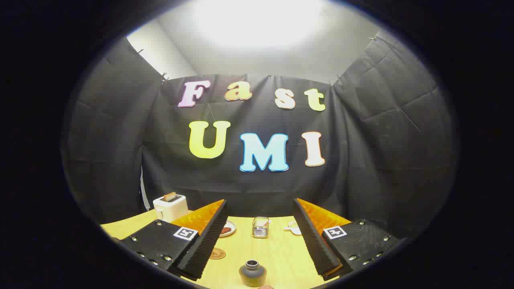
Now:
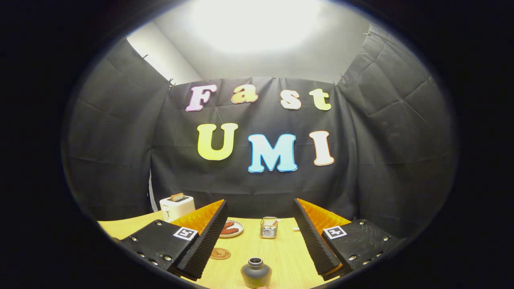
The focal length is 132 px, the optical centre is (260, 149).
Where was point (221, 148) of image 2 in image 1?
[213, 146]
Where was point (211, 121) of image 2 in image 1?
[203, 117]
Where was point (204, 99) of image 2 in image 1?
[197, 95]
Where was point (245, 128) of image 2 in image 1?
[238, 126]
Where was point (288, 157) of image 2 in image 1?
[279, 156]
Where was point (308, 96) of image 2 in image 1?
[302, 95]
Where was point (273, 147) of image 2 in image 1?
[265, 146]
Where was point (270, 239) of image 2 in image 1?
[262, 238]
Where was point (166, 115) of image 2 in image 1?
[158, 111]
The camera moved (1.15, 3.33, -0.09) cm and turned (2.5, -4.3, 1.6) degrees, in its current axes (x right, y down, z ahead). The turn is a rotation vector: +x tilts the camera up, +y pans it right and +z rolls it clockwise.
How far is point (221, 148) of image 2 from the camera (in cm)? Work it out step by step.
Match in image 1: (213, 146)
Lens distortion: small
Corrected for the turn = (213, 146) rotated by (-2.5, 4.3, -1.6) degrees = (224, 153)
Shift in y = 153 - 148 = 5 px, too small to triangulate
Depth by eye: about 89.2 cm
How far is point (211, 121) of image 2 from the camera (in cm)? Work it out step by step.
Match in image 1: (203, 117)
Lens distortion: too large to triangulate
Depth by eye: about 95.6 cm
